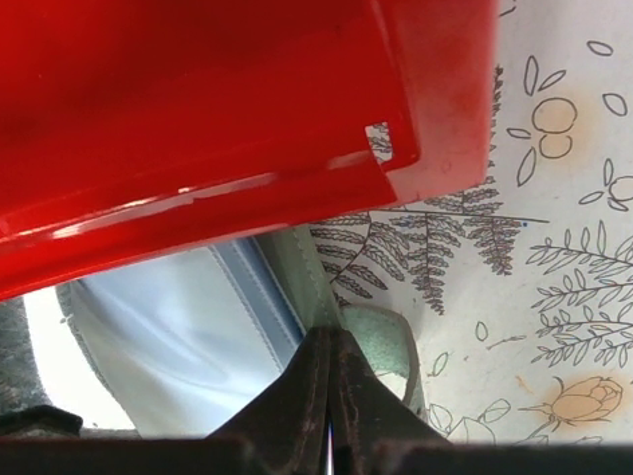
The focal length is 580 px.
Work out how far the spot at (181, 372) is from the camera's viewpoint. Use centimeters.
15.1 centimeters
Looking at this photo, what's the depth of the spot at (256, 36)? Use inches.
4.6 inches
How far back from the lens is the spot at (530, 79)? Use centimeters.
11.6 centimeters
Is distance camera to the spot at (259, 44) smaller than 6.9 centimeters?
nope
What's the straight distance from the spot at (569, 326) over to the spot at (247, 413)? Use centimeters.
9.3 centimeters
